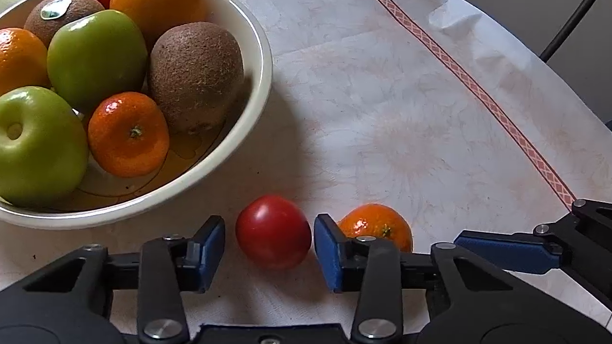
The photo places the orange at pixel [128, 136] at a depth of 15.1cm.
The photo places the green apple at pixel [33, 154] at a depth of 12.3cm.
The photo places the red tomato at pixel [271, 229] at a depth of 13.9cm.
To grasp the red tomato at pixel [271, 229], the gripper must open about 2.9cm.
The straight-line distance between the red tomato at pixel [271, 229] and the green apple at pixel [33, 154] is 10.1cm.
